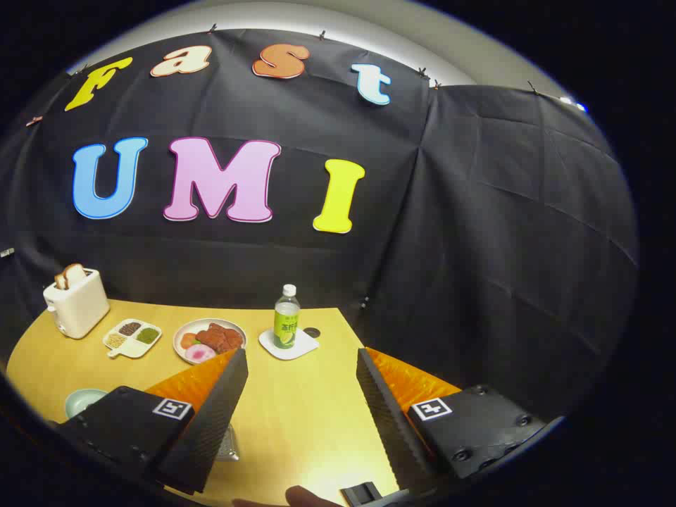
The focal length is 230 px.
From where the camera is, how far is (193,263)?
648 mm

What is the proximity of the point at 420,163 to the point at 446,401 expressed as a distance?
0.91 metres

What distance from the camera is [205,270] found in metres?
0.67

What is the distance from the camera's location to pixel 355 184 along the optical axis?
75.6 cm

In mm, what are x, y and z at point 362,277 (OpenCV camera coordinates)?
(102, 111, 947)

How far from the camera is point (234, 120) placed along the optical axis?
0.52 m

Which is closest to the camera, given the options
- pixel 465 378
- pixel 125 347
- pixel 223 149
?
pixel 125 347

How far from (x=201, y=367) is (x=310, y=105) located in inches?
30.67

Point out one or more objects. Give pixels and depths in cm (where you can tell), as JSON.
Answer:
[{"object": "yellow table", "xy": [302, 416], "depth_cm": 34.0}, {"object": "pale green plate", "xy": [82, 401]}, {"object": "green bottle", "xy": [286, 319], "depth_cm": 50.3}]

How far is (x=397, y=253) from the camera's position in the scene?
0.91 meters

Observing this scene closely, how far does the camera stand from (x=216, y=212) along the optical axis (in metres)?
0.61

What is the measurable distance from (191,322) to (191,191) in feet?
1.47

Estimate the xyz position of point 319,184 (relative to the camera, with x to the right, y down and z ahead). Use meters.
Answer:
(-0.055, -0.252, 0.707)

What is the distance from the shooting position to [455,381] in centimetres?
63.3

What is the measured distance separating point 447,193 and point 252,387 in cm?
87.1

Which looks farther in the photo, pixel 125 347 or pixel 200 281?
pixel 200 281

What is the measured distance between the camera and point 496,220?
1.947ft

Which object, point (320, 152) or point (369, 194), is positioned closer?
point (320, 152)
